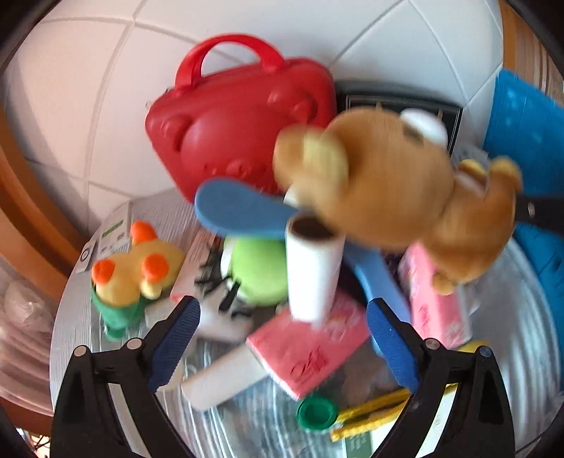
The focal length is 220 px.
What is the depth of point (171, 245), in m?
0.30
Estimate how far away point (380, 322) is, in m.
0.09
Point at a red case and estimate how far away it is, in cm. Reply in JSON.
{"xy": [233, 130], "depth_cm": 26.1}
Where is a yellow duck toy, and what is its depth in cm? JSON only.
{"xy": [136, 268], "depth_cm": 25.7}
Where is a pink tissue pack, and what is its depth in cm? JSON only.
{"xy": [310, 352], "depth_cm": 18.4}
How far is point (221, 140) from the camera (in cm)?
27.0
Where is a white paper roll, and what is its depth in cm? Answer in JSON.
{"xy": [312, 268], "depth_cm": 16.1}
